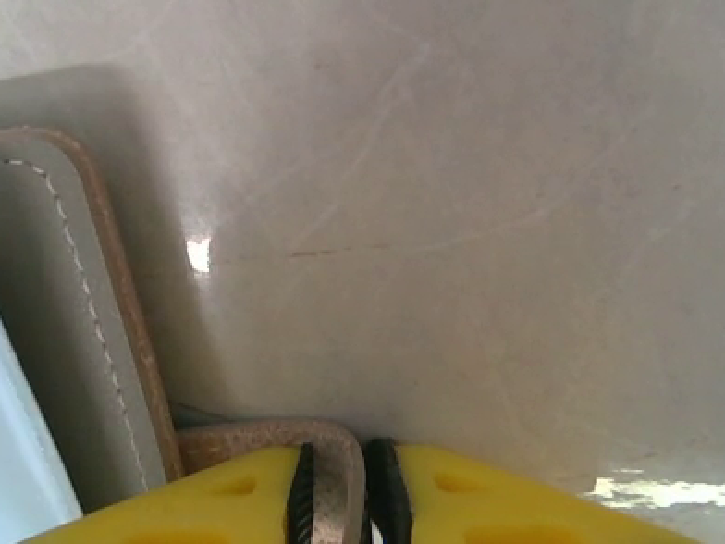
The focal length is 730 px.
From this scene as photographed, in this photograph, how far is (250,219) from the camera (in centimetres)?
7.8

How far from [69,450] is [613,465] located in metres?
0.06

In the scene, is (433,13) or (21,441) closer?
(433,13)

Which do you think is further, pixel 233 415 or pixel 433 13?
pixel 233 415

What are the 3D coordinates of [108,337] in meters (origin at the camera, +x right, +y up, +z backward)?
(-0.027, -0.007, -0.078)

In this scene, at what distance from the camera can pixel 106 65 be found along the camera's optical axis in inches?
2.81

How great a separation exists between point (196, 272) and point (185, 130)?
1.7 cm

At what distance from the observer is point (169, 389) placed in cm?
9.2

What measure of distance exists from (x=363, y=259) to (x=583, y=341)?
0.083ft

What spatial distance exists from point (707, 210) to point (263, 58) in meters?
0.04

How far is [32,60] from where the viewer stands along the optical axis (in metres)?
0.07

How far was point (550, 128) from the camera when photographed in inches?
2.70

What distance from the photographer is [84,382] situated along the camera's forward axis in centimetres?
8.2

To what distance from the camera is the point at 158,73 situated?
0.233ft

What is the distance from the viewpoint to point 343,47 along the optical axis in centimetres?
6.7

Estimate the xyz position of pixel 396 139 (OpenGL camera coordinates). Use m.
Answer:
(0.003, 0.013, -0.071)

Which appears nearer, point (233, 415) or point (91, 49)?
point (91, 49)

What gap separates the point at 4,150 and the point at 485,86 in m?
0.05

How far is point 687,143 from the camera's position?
0.221ft

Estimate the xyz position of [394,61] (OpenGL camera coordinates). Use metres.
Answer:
(0.003, 0.020, -0.067)
